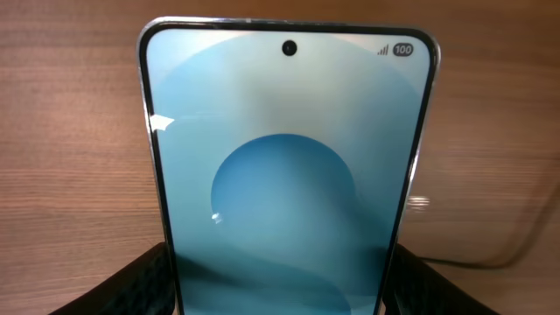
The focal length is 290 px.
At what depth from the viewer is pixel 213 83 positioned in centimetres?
7.1

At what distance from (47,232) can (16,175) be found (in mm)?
52

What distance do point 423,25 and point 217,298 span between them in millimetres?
300

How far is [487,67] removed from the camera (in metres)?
0.291

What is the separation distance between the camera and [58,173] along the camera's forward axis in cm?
23.3

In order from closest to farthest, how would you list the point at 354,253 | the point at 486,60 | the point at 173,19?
1. the point at 173,19
2. the point at 354,253
3. the point at 486,60

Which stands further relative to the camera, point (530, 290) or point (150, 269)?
point (530, 290)

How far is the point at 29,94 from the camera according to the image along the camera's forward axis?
0.224 m

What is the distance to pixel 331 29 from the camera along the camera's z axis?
68mm

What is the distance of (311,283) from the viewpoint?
93 millimetres

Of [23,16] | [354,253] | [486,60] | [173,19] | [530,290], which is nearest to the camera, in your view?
[173,19]

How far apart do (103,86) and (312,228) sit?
0.753 ft

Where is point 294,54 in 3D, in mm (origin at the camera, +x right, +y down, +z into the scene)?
(3, -25, 69)

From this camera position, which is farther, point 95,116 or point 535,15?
point 535,15

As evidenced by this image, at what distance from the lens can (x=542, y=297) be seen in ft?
1.083

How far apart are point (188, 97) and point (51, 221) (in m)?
0.245

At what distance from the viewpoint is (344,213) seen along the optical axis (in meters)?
0.084

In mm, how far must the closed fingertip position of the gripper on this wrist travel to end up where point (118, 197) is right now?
202

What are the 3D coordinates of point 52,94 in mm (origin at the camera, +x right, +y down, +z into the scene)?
(-184, -52, 227)

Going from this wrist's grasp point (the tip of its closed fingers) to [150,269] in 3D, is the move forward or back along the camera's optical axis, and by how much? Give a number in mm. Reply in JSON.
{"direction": "back", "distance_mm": 17}

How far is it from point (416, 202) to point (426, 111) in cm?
24.5

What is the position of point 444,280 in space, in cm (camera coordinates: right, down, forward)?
(4.1, 3.1, 7.0)

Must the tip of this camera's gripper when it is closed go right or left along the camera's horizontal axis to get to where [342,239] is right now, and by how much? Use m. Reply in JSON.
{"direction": "right", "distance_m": 0.020}

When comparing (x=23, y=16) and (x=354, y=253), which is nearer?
(x=354, y=253)

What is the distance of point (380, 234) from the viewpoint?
0.087 m

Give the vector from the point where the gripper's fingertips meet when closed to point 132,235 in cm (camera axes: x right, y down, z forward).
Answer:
(-12.9, 3.4, 15.2)

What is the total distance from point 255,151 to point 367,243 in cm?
4.6
